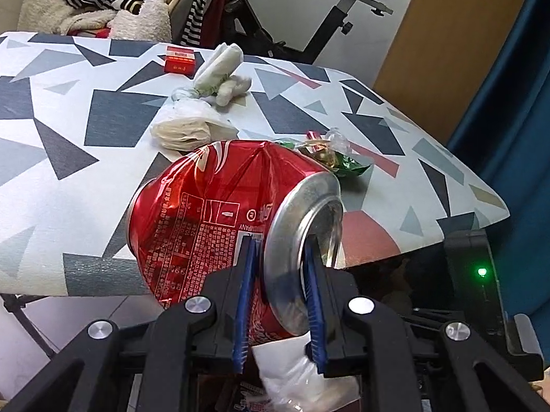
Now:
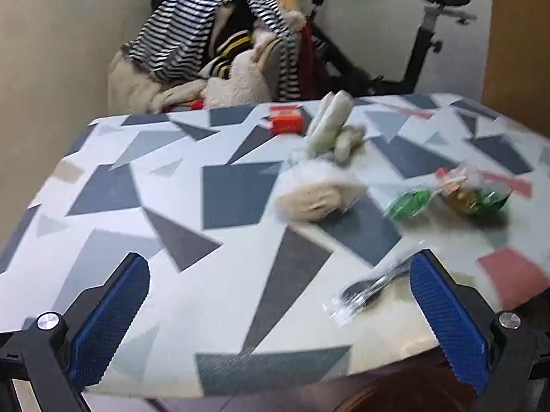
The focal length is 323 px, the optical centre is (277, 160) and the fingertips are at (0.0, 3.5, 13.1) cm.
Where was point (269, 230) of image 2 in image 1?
[141, 154]
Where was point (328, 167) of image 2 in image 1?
[205, 107]
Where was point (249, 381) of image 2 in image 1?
[108, 284]
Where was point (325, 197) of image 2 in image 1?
[196, 132]
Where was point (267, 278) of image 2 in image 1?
[133, 195]
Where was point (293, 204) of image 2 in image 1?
[167, 134]
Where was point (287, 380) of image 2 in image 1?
[142, 285]
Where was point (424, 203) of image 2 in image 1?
[286, 154]
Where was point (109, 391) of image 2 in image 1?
out of view
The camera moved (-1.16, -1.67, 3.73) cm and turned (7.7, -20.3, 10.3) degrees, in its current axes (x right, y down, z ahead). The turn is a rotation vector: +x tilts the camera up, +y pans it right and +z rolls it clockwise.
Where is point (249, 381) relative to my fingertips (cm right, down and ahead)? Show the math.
Same point in image 1: (108, 284)
Lens distortion: too large to triangulate
Depth by eye ≈ 19.5 cm
Right of the camera ≈ -2.0 cm
Down from the camera ≈ 16.2 cm
Offset = (right, down, depth) - fingertips = (-2.0, 16.2, 19.5) - (0.0, 3.5, 13.1) = (-2.0, 12.7, 6.4) cm
Is that point where the fingertips would close? no
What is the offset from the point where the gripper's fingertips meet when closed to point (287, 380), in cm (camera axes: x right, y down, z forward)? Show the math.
Same point in image 1: (142, 285)
Lens distortion: too large to triangulate
Depth by eye ≈ 19.7 cm
Right of the camera ≈ 0.8 cm
Down from the camera ≈ 16.1 cm
Offset = (right, down, depth) - fingertips = (0.8, 16.1, 19.7) - (0.0, 3.5, 13.1) = (0.8, 12.6, 6.6) cm
Is that point where the fingertips would close? no
